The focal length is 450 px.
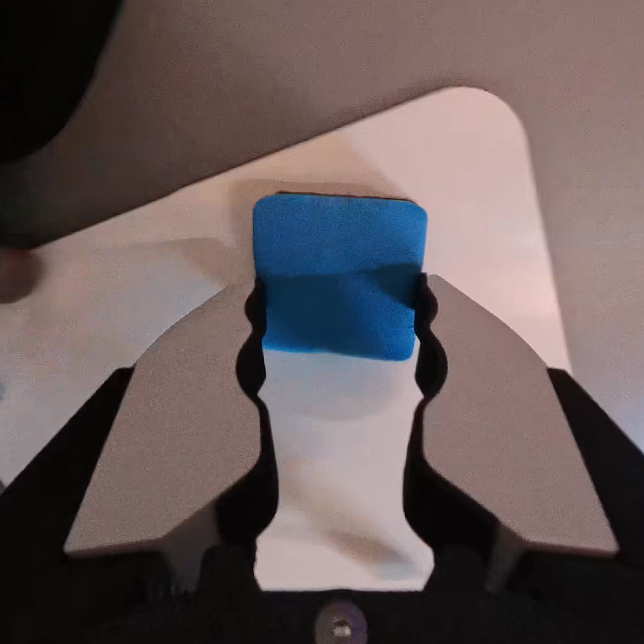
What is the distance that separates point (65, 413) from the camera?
0.183m

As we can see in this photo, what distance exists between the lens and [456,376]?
8.9cm

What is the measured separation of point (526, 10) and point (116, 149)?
130mm

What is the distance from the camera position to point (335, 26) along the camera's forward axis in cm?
13.0

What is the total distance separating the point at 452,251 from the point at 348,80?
0.062m

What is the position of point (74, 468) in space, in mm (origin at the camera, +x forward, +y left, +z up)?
(74, 39, -23)

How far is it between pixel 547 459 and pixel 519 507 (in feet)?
0.037

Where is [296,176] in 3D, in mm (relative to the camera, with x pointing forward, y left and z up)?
(145, 8, 47)

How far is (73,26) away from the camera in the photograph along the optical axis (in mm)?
128

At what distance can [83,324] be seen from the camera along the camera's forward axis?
169 millimetres

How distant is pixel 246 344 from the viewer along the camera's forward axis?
0.330 feet

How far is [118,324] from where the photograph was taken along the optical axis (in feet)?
0.550

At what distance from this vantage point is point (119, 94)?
5.56 inches

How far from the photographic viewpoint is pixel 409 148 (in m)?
0.139

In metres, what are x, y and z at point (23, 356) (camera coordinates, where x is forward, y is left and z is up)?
(0.175, 0.110, -0.012)
